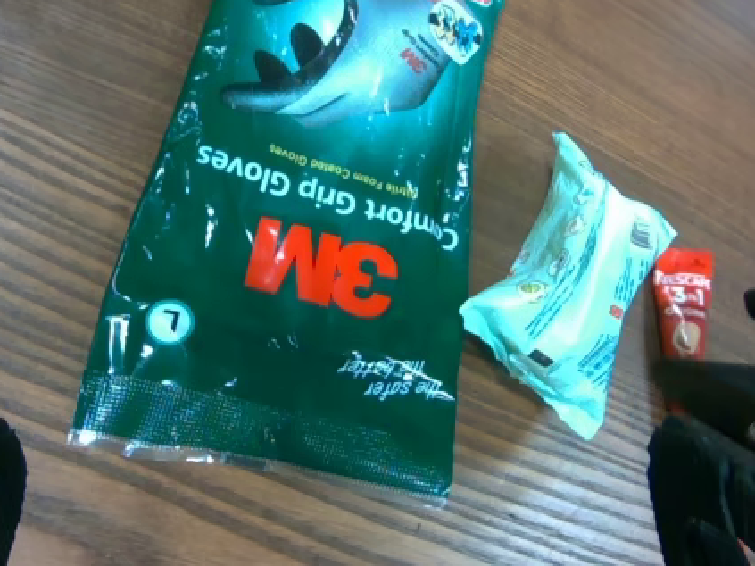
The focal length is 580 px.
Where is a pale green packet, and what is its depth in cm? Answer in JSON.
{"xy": [548, 315], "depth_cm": 24.3}
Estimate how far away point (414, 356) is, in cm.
22.9
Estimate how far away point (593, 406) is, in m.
0.252
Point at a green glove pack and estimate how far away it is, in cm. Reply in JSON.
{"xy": [273, 361], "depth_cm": 21.1}
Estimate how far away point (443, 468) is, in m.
0.222
